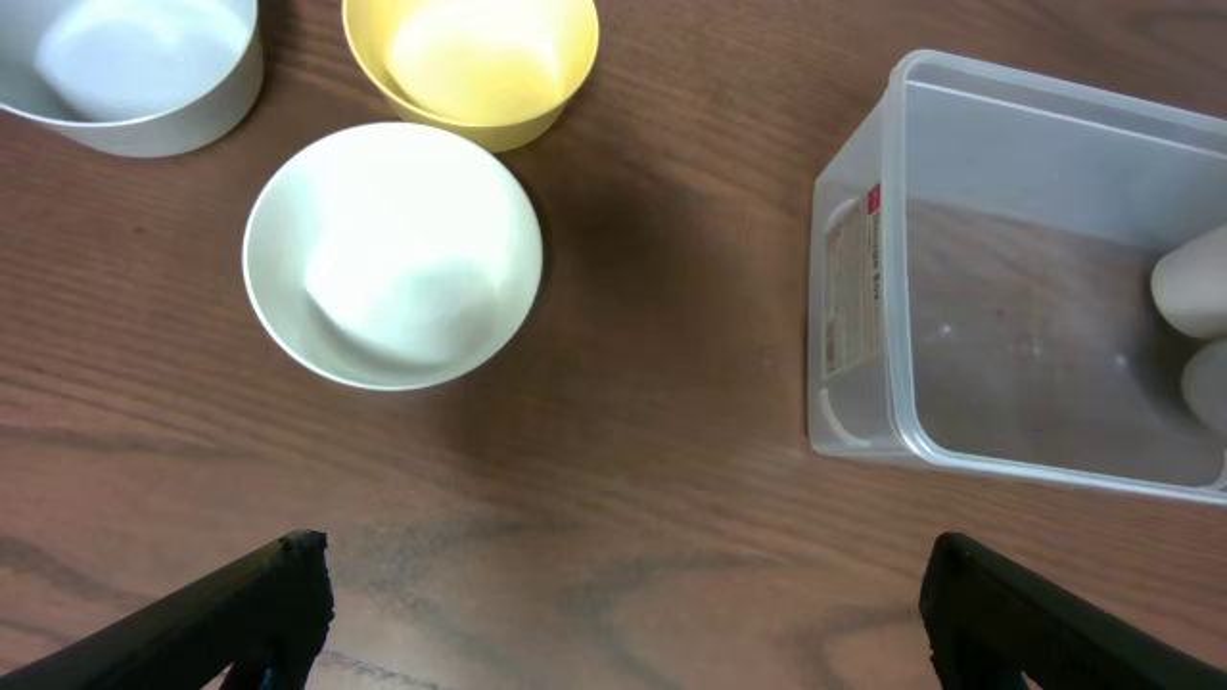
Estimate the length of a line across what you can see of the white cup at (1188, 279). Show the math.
Physical size ≈ 5.4 cm
Endpoints: (1188, 242), (1188, 334)
Apparent size = 334 - 242 = 92 px
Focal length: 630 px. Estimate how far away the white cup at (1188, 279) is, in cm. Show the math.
Depth = focal length * physical size / apparent size = 630 * 5.4 / 92 = 37.0 cm
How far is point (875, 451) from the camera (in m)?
0.26
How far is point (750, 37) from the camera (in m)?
0.38
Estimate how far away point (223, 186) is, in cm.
29.7
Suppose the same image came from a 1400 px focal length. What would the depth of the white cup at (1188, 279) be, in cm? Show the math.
Depth = focal length * physical size / apparent size = 1400 * 5.4 / 92 = 82.2 cm
